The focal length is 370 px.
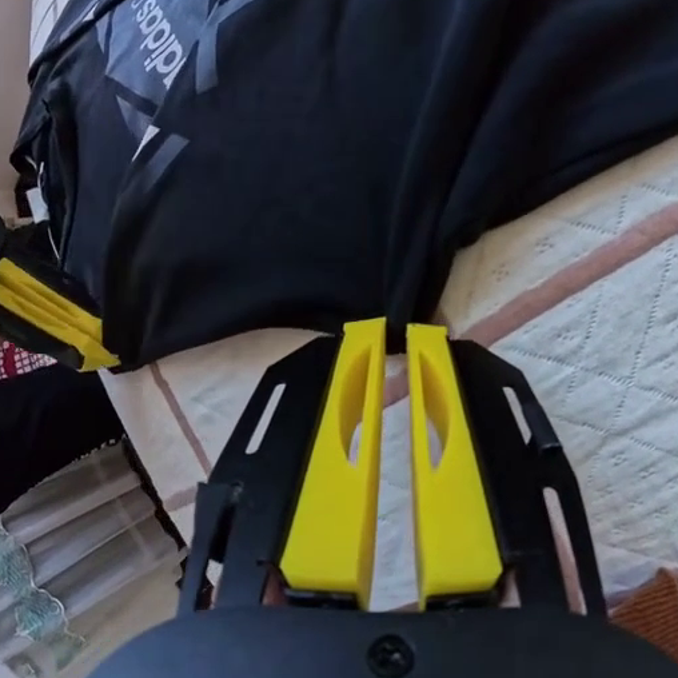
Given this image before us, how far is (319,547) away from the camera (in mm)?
62

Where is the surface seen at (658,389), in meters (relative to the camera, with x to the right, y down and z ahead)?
(0.141, 0.019, 0.124)

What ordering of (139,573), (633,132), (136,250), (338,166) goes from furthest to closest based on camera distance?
(139,573) → (136,250) → (338,166) → (633,132)

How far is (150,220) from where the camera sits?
0.729 feet

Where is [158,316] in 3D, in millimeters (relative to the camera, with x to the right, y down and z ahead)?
(-120, -16, 235)

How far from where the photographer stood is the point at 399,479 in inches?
7.36

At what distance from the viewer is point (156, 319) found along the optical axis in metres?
0.236

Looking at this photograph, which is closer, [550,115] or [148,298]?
[550,115]

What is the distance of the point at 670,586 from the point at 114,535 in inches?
54.97

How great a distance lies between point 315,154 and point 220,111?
71 mm

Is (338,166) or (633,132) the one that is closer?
(633,132)

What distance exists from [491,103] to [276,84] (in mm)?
112

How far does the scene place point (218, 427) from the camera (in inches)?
9.45

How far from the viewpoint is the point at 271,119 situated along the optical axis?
0.180 meters

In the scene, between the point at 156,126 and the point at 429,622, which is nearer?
the point at 429,622

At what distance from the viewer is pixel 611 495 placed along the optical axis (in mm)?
139

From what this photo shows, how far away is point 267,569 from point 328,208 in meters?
0.158

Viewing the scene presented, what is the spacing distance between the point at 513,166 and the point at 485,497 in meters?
0.130

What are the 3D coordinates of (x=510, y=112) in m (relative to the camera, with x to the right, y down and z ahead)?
(0.065, -0.094, 0.126)

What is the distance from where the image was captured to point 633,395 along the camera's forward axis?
13.1cm

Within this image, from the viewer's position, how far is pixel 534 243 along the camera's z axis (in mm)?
144

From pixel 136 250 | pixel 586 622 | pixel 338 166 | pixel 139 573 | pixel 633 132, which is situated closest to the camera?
pixel 586 622

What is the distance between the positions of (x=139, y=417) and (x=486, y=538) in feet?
1.000
